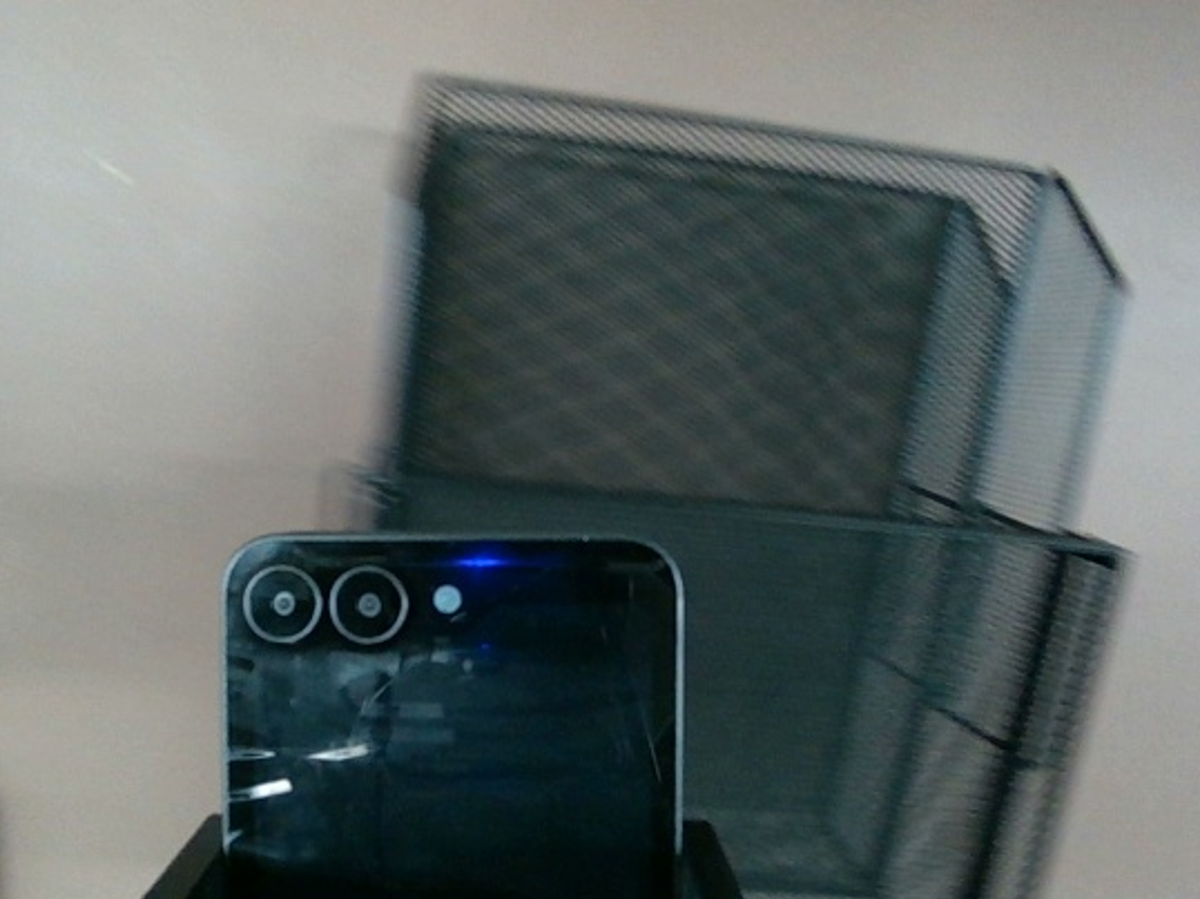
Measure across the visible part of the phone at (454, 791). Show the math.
Physical span ~ 7.2 cm
Opposite edges: (226, 791), (676, 791)
Span in pixels = 676 - 226 = 450 px
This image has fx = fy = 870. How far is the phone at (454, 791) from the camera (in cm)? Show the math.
Depth = focal length * physical span / span in pixels = 870 * 7.2 / 450 = 13.9 cm
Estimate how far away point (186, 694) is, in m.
0.425
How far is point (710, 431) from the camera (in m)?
0.415
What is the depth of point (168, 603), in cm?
41.4
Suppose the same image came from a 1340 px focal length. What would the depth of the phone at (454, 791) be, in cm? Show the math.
Depth = focal length * physical span / span in pixels = 1340 * 7.2 / 450 = 21.4 cm
